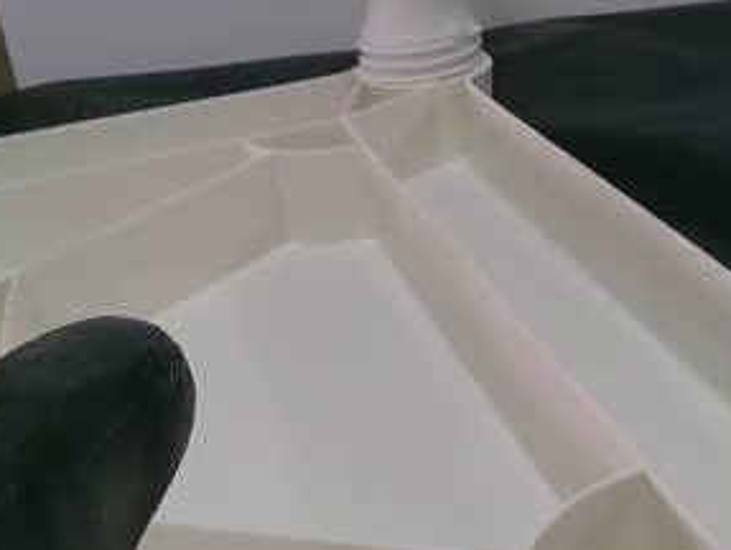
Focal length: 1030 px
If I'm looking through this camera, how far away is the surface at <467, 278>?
27.1 cm
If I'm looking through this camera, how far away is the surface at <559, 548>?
16.6 cm
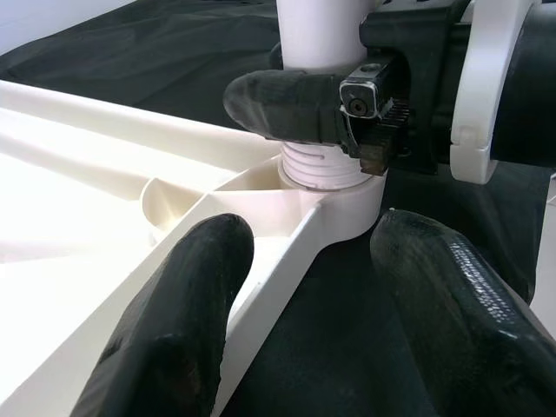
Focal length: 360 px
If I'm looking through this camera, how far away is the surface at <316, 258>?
17.6 cm
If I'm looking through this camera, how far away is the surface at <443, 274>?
6.7 cm
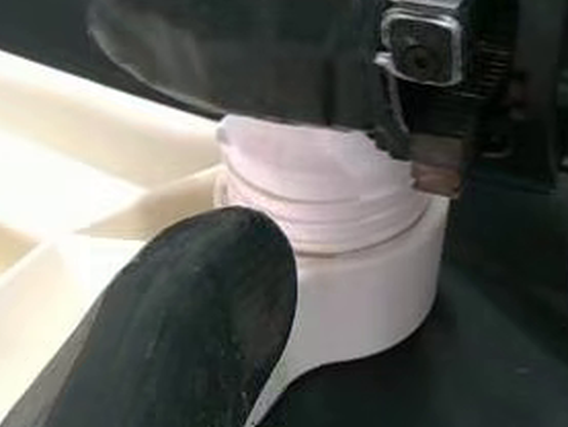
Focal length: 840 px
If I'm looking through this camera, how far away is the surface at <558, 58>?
12.5 cm
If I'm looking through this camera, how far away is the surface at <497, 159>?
14.5 cm
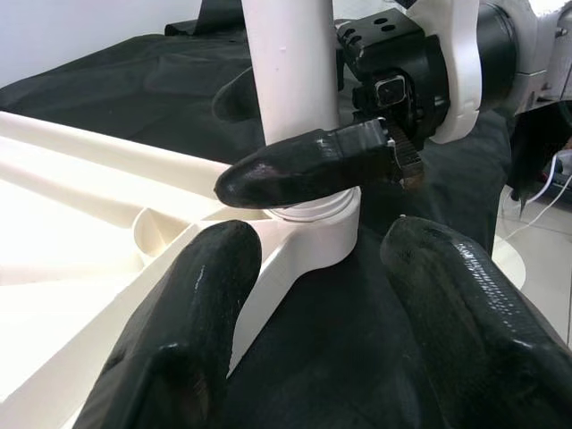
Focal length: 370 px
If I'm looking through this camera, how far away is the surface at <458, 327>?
6.5 cm
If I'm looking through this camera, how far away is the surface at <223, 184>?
14.1 cm
